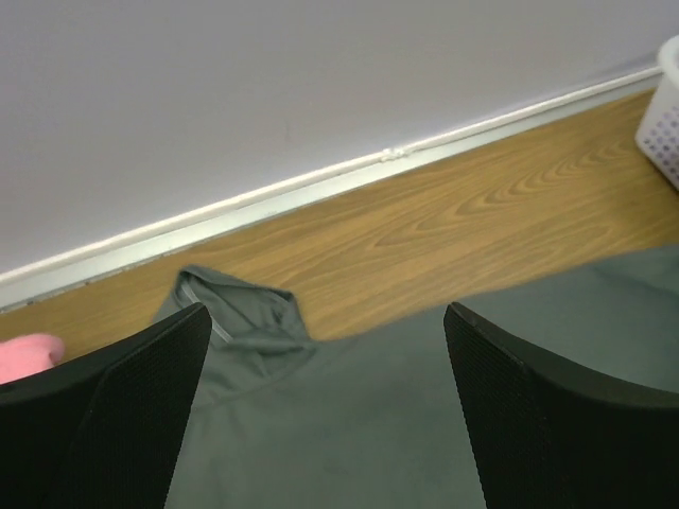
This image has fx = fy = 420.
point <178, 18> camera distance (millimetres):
245
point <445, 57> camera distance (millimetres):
364
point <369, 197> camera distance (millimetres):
422
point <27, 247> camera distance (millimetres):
363
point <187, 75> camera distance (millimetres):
280
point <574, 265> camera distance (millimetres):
400
